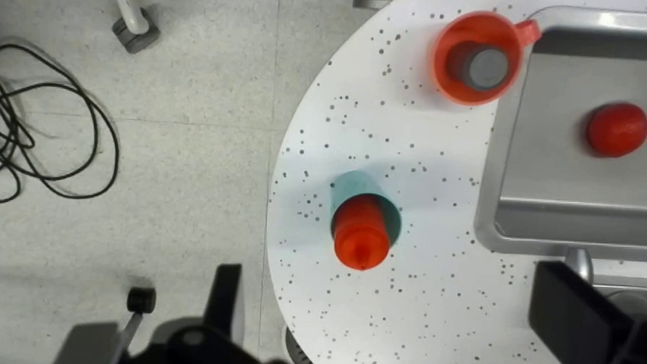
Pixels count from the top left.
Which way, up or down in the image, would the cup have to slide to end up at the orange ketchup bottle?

down

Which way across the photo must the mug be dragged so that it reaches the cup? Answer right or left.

left

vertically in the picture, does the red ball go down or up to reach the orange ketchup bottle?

down

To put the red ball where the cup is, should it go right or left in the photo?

left

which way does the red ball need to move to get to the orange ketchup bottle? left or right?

left

